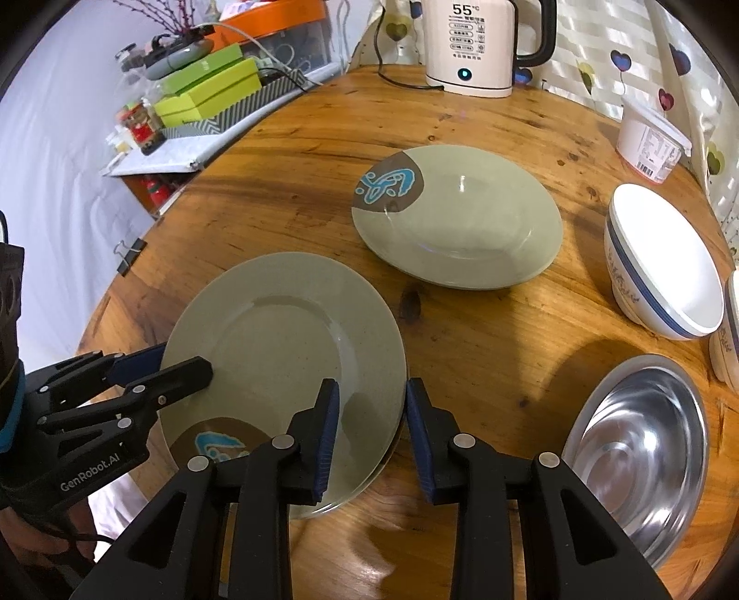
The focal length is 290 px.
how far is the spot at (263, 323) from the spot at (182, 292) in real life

around 4.3 inches

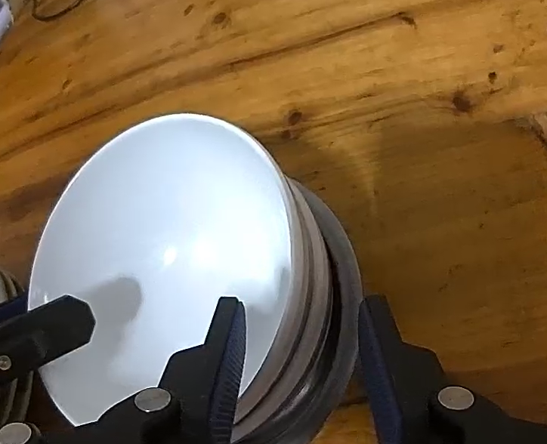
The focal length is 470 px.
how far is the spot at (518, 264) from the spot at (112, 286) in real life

around 6.3 inches

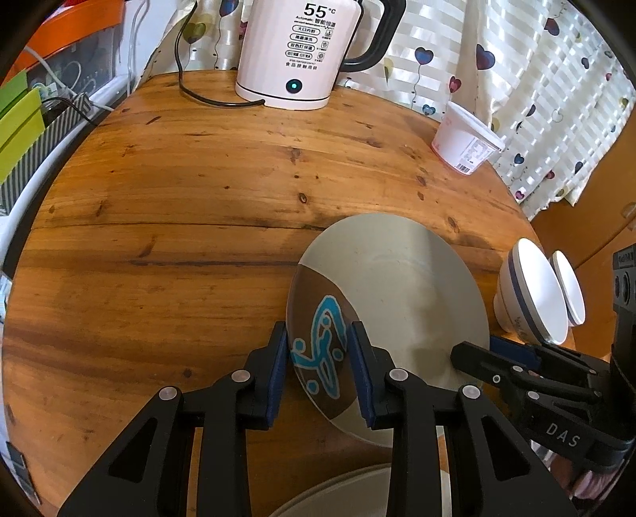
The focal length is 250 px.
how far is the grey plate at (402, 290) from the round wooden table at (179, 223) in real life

around 6.4 inches

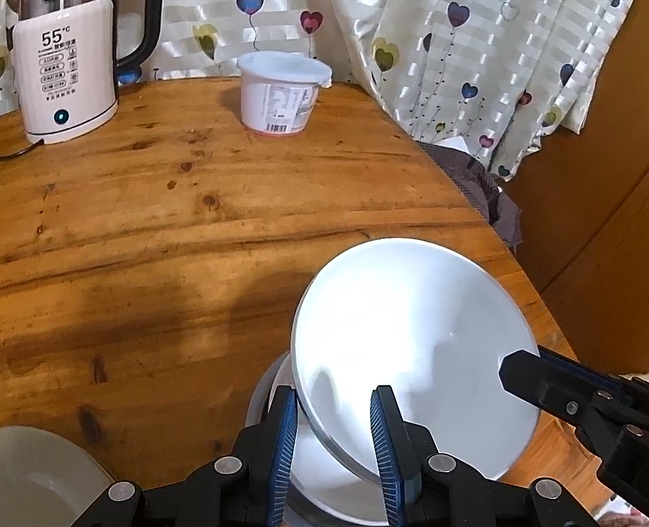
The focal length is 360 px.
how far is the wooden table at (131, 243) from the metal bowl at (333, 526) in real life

around 10.3 inches

